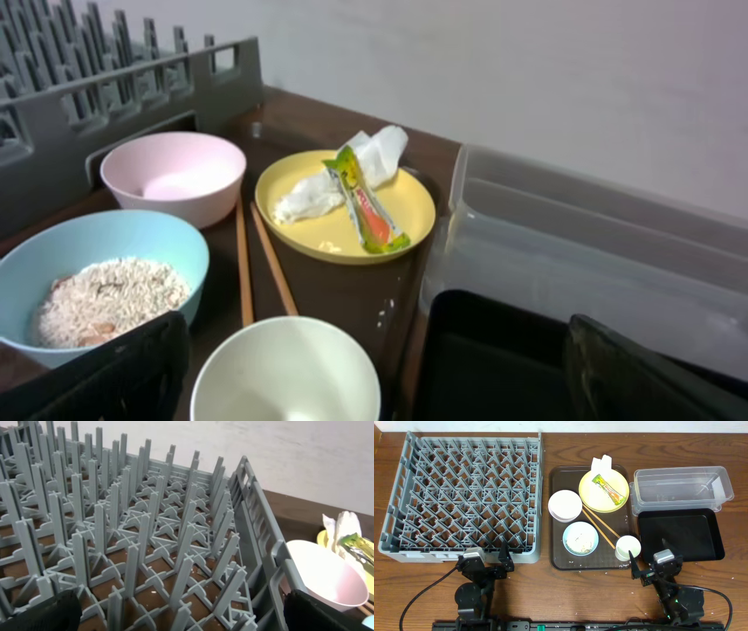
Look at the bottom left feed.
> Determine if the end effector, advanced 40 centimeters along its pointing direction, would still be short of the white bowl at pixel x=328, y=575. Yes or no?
No
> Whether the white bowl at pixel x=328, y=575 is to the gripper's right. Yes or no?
Yes
